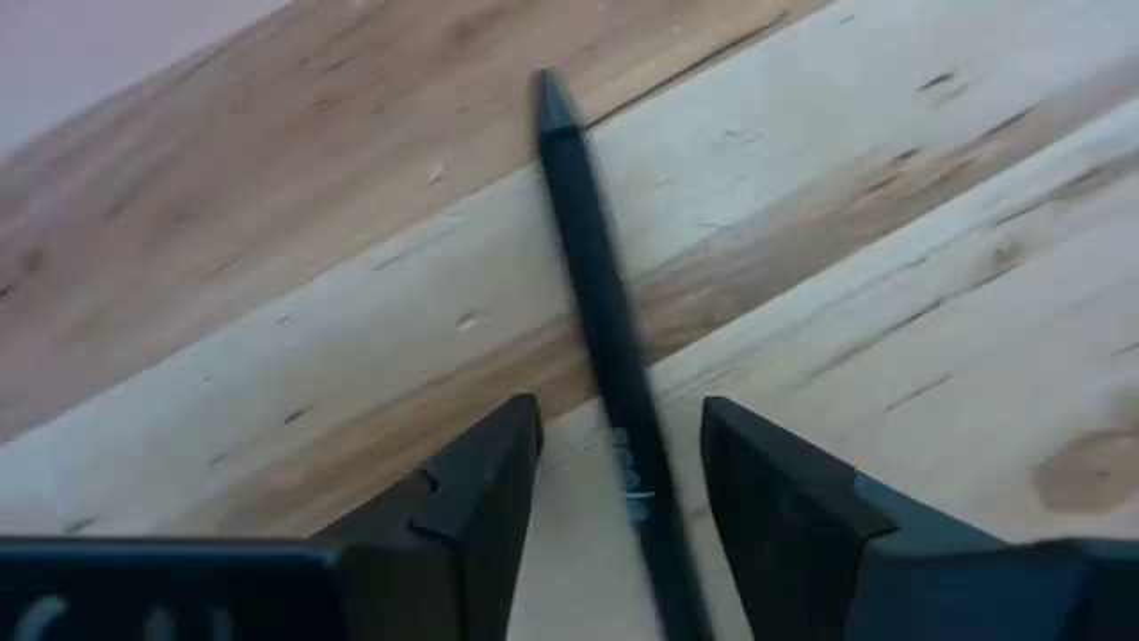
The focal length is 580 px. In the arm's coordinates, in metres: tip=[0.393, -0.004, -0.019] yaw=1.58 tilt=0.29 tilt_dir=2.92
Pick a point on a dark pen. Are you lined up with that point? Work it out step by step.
Dark pen: pixel (597, 339)
Going straight down, the gripper lands at: (626, 426)
Error right in the image ≈ -0.006 m
Error up in the image ≈ 0.016 m
Image right, in the arm's axes = (cos(yaw), sin(yaw)) = (cos(1.58), sin(1.58)) = (-0.009, 1.000)
Image up, in the arm's axes = (-sin(yaw), cos(yaw)) = (-1.000, -0.009)
Move = error right × image right + error up × image up = -0.006 × (-0.009, 1.000) + 0.016 × (-1.000, -0.009) = (-0.016, -0.006) m
New position = tip + move = (0.393, -0.004) + (-0.016, -0.006) = (0.377, -0.010) m
Distance to move = √((-0.016)² + (-0.006)²) = 0.017 m
Lined up (within 0.02 m)? 0.017 < 0.02, so yes
